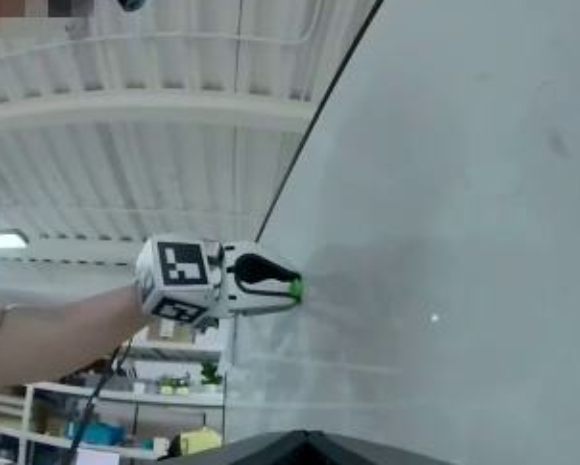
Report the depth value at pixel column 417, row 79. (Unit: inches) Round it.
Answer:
~9 in
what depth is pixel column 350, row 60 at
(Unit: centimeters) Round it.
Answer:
~42 cm
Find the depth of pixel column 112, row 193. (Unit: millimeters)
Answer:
~2258 mm
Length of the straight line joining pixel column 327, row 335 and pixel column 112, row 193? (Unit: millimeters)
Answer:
~2525 mm
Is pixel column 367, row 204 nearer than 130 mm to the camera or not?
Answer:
no
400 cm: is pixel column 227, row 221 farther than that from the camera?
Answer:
no
